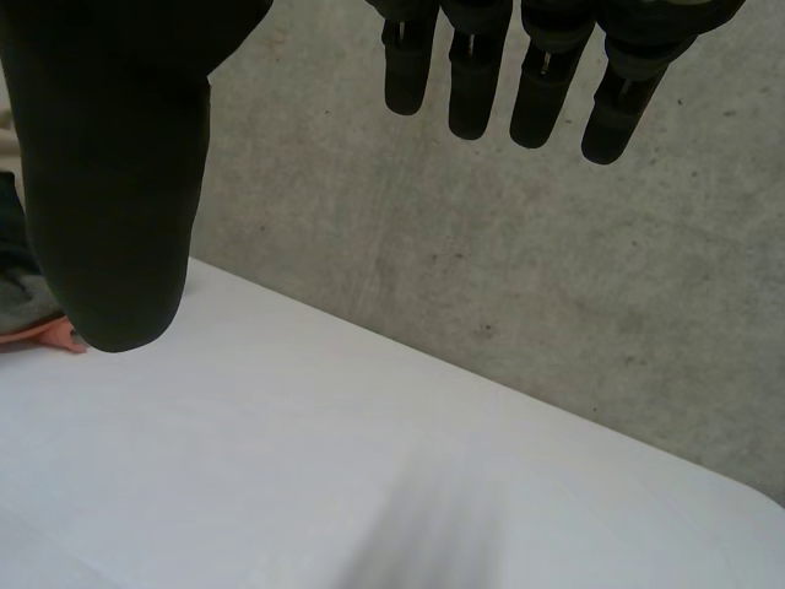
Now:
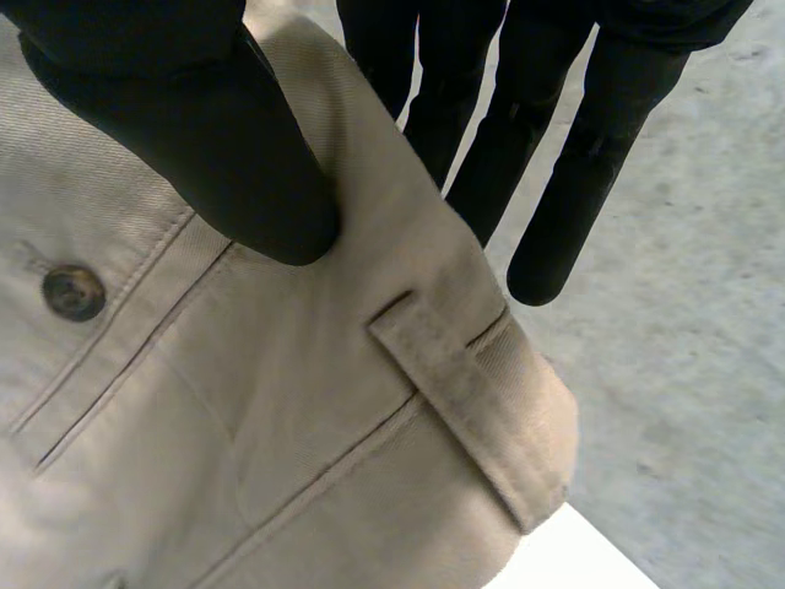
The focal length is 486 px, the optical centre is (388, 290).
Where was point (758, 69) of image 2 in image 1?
out of view
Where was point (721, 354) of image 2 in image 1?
[657, 235]
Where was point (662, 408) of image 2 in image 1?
[626, 300]
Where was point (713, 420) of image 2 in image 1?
[670, 294]
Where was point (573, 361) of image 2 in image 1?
[537, 289]
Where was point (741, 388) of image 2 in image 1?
[683, 258]
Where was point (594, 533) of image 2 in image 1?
[608, 432]
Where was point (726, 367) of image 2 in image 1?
[665, 245]
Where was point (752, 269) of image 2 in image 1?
[656, 154]
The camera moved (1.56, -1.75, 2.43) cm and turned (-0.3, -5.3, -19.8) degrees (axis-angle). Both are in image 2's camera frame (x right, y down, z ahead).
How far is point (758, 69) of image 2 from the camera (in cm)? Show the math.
Same point in image 1: out of view, so can't triangulate
Depth by eye: about 55.0 cm
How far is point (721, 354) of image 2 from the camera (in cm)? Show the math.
Same point in image 1: (657, 235)
Lens distortion: small
With the camera's turn undone = (657, 235) rotated by (0.3, 5.3, 19.8) degrees = (722, 337)
Parallax in y = 337 - 354 = -17 px
Pixels from centre = 337 - 290 = 47 px
Depth = (focal length * move down - pixels from centre * move ahead) / parallax = (486 * (-1.75) - 47 * 2.43) / (-17) = (-850.5 - 114.21) / (-17) = -964.71 / (-17) = 56.7 cm
